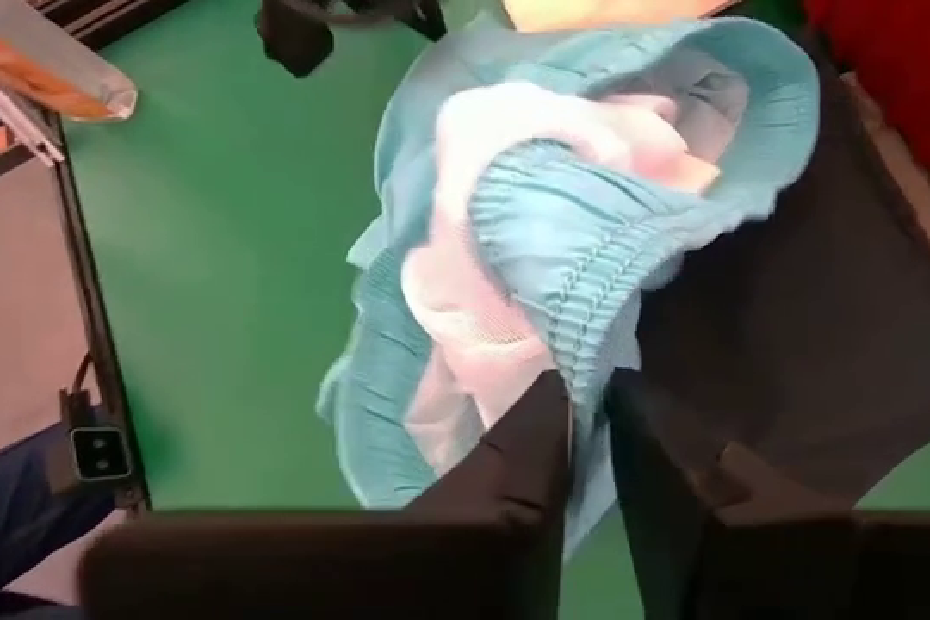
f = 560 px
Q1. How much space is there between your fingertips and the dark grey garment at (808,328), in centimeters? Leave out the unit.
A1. 28.2

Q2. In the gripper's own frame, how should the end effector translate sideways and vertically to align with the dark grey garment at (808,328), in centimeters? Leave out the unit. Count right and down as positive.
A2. (15.9, 7.4)

